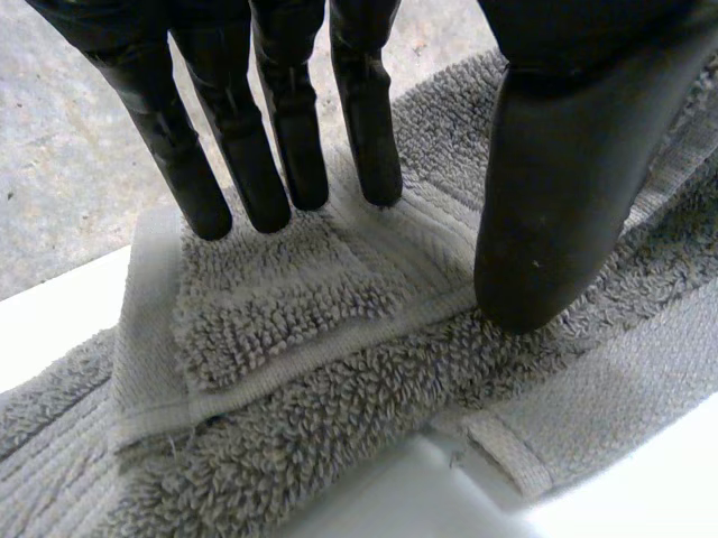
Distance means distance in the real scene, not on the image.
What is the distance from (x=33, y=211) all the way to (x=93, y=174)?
0.08m

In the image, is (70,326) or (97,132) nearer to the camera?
(70,326)

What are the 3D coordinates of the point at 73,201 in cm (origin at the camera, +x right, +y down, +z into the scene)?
(-33.5, -8.4, 51.0)

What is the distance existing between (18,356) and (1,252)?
0.18m

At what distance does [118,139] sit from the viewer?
0.53 m

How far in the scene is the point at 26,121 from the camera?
47.6 centimetres

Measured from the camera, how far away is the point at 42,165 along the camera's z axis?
0.49 metres

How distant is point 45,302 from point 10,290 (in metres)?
0.07

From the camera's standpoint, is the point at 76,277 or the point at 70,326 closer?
the point at 70,326

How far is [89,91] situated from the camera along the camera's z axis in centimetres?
50.2

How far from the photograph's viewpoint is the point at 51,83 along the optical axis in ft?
1.58

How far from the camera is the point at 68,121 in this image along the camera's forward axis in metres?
0.50

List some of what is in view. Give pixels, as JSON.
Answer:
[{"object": "towel", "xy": [338, 450]}]

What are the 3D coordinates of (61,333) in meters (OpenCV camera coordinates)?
(-0.266, 0.054, 0.389)

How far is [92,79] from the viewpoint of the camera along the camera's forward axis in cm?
50.2

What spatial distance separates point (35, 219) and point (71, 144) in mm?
95

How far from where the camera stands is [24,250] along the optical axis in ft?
1.61
